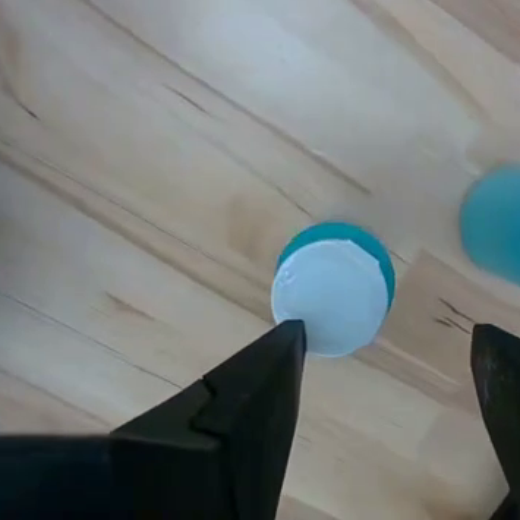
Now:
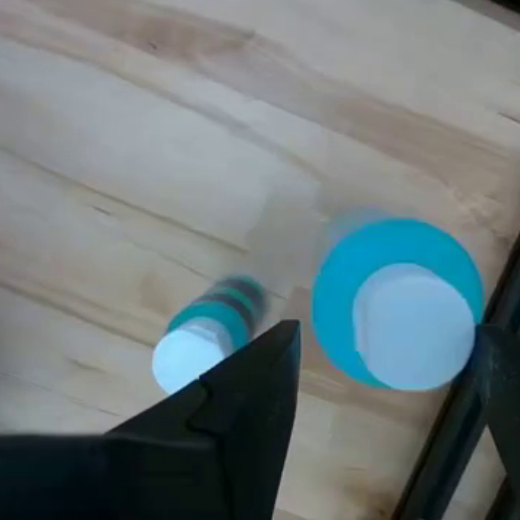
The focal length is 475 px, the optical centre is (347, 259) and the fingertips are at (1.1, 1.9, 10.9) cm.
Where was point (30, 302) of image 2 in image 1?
[67, 207]
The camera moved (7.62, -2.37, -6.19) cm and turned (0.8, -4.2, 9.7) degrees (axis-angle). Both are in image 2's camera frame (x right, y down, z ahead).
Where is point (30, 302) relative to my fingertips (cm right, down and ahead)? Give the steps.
Match in image 1: (67, 207)
Lens distortion: small
Without the rotation = (67, 207) rotated by (-0.8, 4.2, -9.7) degrees = (108, 259)
Parallax in x = 108 − 30 = 78 px
Pixels from centre = 108 − 347 = -239 px
Depth = (focal length × move right − pixels from centre × move ahead) ÷ parallax = (475 × 7.62 − (-239) × (-6.19)) ÷ 78 = (3619.5 − 1479.41) ÷ 78 = 2140.09 ÷ 78 = 27.4 cm
Right of the camera ≈ -18.5 cm
Down from the camera ≈ 2.5 cm
From the fingertips = (right, down, depth) − fingertips = (-18.5, 2.5, 27.4) − (1.1, 1.9, 10.9) = (-19.6, 0.6, 16.5) cm
Would the fingertips close on that exact spot? no
